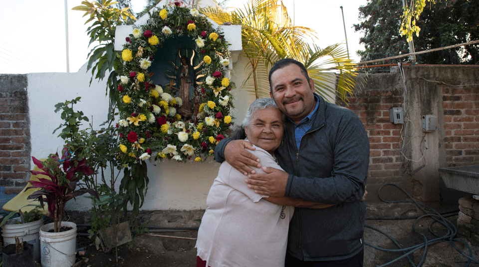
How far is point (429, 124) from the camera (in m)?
3.596
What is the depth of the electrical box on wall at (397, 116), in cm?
362.1
